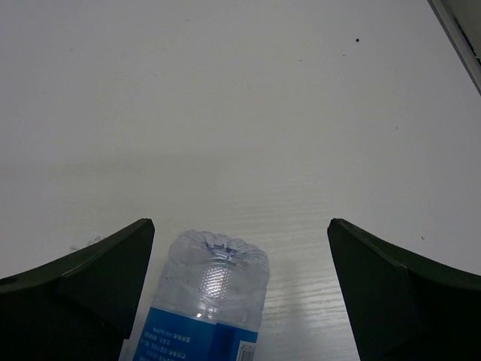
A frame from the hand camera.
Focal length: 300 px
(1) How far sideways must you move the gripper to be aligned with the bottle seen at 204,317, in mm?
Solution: Probably 18 millimetres to the left.
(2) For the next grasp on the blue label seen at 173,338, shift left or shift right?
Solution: Should be left.
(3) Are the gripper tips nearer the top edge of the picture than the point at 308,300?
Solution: Yes.
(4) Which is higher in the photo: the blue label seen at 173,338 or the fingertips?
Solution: The fingertips are higher in the photo.
